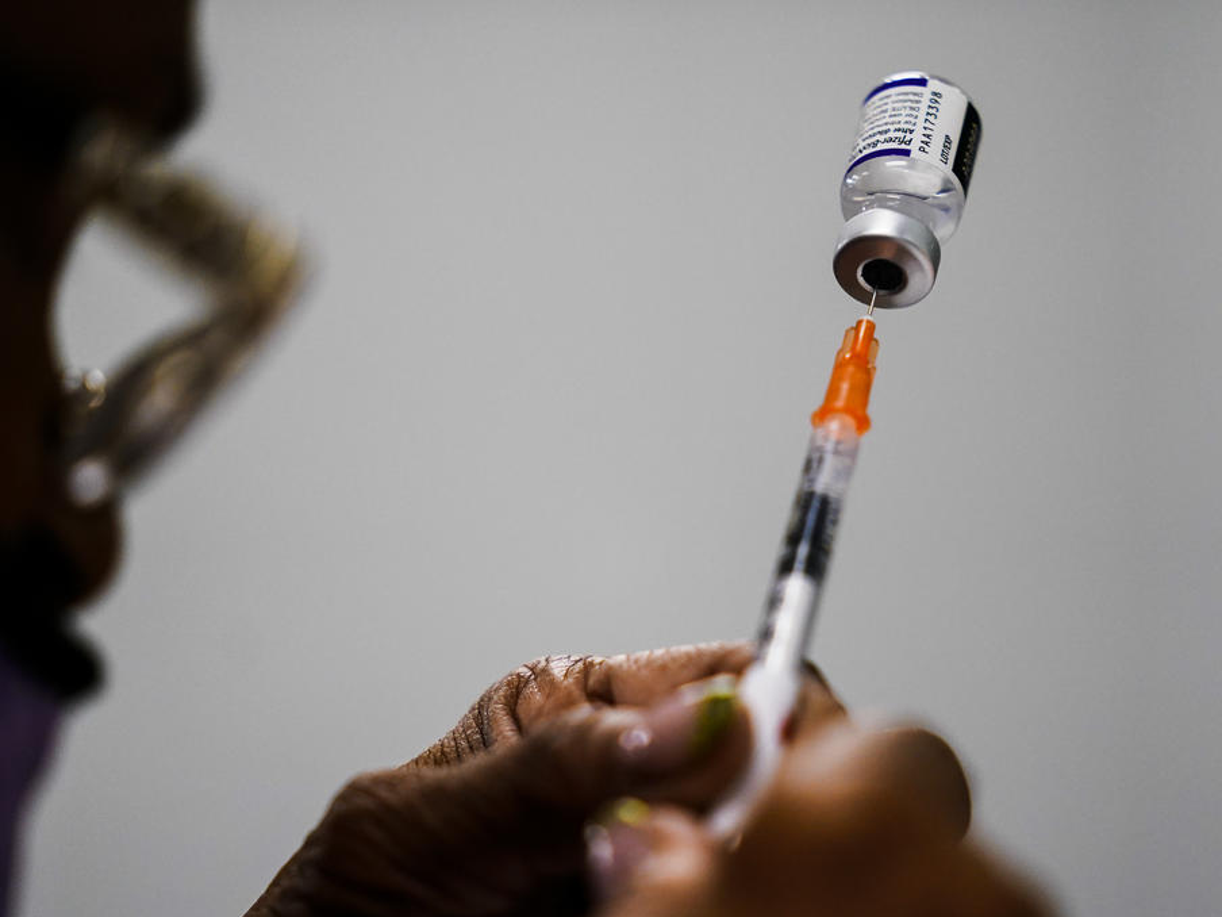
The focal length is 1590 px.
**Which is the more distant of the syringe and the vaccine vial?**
the vaccine vial

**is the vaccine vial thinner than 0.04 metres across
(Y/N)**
Y

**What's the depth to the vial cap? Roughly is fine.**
0.21 metres

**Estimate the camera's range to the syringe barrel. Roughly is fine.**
0.19 metres

